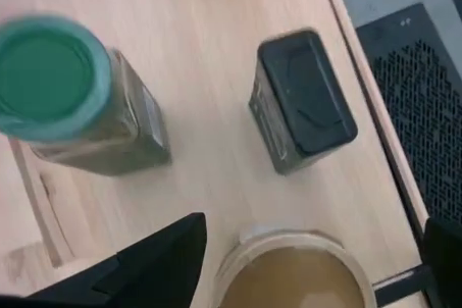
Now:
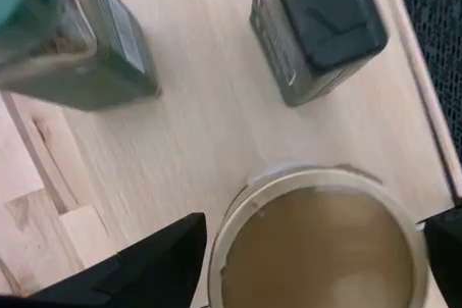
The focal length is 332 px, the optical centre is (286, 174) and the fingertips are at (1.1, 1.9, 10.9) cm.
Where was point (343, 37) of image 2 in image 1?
[324, 132]
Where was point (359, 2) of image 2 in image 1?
[336, 105]
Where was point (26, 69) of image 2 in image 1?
[82, 150]
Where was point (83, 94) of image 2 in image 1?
[114, 165]
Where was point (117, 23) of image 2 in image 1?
[149, 113]
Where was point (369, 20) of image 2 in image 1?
[344, 119]
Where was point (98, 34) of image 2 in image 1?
[139, 123]
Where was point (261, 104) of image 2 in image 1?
[256, 172]
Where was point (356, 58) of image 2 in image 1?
[334, 145]
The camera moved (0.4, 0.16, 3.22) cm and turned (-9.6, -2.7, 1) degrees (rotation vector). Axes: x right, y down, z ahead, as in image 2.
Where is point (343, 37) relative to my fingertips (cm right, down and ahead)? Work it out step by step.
In image 1: (324, 132)
Lens distortion: small
Corrected for the turn = (324, 132) rotated by (9.6, 2.7, -1) degrees = (340, 72)
Disparity in y = 72 - 37 = 35 px
Pixels from centre = 72 - 174 = -102 px
Depth = (focal length · move down - pixels from centre · move ahead) / disparity = (332 · 0.16 - (-102) · 3.22) / 35 = (53.12 - (-328.44)) / 35 = 381.56 / 35 = 10.9 cm
Right of the camera = (x - centre x) · depth / focal length = (343 - 286) · 10.9 / 332 = 1.9 cm
Down from the camera = (y - centre y) · depth / focal length = (37 - 174) · 10.9 / 332 = -4.5 cm
From the fingertips = (right, down, depth) - fingertips = (1.9, -4.5, 10.9) - (1.1, 1.9, 10.9) = (0.8, -6.4, 0.0) cm
Would the fingertips close on that exact spot? no
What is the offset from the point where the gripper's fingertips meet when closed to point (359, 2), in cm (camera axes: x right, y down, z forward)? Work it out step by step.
In image 1: (336, 105)
Lens distortion: small
Corrected for the turn = (336, 105) rotated by (9.6, 2.7, -1) degrees = (353, 42)
Disparity in y = 42 - 2 = 40 px
Pixels from centre = 42 - 174 = -132 px
Depth = (focal length · move down - pixels from centre · move ahead) / disparity = (332 · 0.16 - (-132) · 3.22) / 40 = (53.12 - (-425.04)) / 40 = 478.16 / 40 = 12.0 cm
Right of the camera = (x - centre x) · depth / focal length = (359 - 286) · 12.0 / 332 = 2.6 cm
Down from the camera = (y - centre y) · depth / focal length = (2 - 174) · 12.0 / 332 = -6.2 cm
From the fingertips = (right, down, depth) - fingertips = (2.6, -6.2, 12.0) - (1.1, 1.9, 10.9) = (1.5, -8.1, 1.1) cm
Would the fingertips close on that exact spot? no
